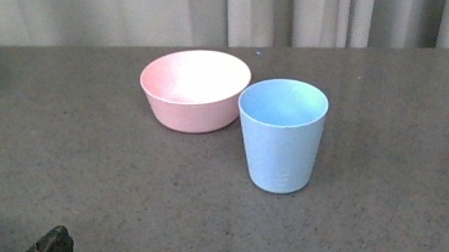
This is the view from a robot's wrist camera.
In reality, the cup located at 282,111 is 6.8 centimetres wide.
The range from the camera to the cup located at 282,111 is 47.9 centimetres.
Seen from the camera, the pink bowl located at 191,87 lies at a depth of 61.1 centimetres.
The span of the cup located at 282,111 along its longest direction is 10.2 centimetres.
